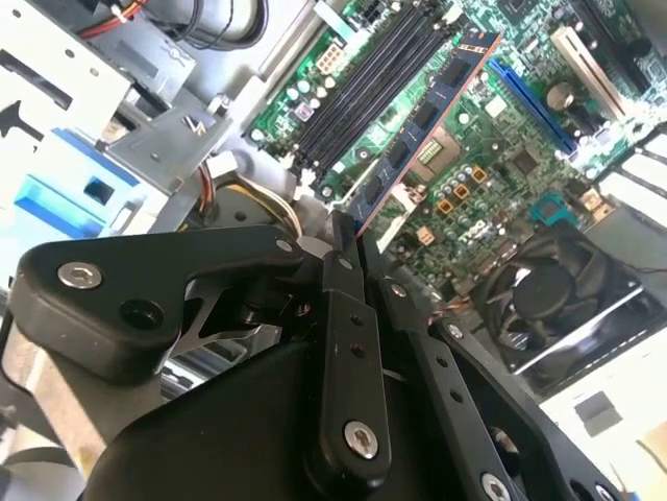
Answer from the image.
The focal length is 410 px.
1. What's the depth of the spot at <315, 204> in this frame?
Around 14.3 in.
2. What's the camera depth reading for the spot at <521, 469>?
Around 3.4 in.
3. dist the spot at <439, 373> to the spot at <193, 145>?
Around 8.6 in.
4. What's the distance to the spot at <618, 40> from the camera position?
Around 11.4 in.
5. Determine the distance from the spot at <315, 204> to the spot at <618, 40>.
Around 10.0 in.
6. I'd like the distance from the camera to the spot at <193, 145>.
Around 9.9 in.
